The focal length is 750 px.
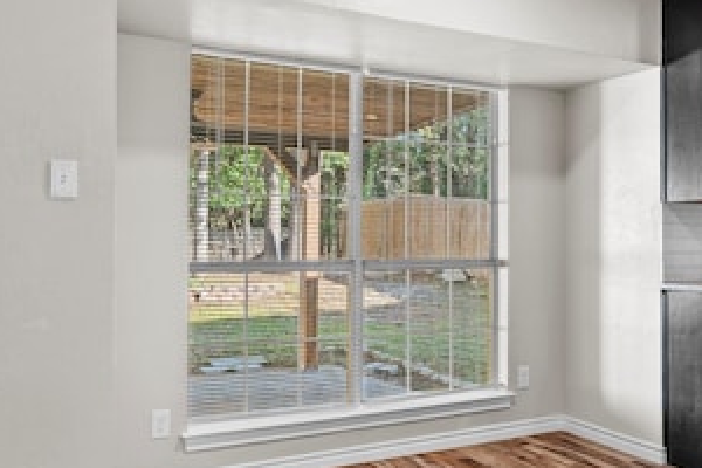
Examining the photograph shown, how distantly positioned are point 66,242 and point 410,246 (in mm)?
2035

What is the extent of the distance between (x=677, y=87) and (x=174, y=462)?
3054 mm

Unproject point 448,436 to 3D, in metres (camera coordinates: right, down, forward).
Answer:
(0.54, 1.11, 4.09)

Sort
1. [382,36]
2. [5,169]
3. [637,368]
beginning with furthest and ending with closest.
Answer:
[637,368] > [382,36] > [5,169]

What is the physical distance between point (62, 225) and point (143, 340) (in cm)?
101

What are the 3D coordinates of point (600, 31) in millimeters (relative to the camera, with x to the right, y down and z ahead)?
(1231, -997, 3609)

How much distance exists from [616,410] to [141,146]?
285cm

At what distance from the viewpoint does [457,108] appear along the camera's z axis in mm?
4298

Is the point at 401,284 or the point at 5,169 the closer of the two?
the point at 5,169

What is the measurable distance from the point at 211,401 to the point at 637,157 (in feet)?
8.30

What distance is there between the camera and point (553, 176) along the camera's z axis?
174 inches

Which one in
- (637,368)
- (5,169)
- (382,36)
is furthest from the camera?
(637,368)

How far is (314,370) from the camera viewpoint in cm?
386

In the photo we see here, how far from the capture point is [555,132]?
4.43 meters

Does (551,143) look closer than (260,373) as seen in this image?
No

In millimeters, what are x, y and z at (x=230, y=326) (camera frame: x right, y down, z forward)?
(-576, 448, 3671)

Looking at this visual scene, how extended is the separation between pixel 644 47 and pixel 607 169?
0.71 meters

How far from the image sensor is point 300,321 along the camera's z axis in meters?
3.83

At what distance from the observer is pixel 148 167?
3.42 m

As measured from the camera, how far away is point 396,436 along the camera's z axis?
3973mm

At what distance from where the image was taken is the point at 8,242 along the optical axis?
246cm

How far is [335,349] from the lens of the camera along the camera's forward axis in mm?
3920

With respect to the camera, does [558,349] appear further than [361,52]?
Yes
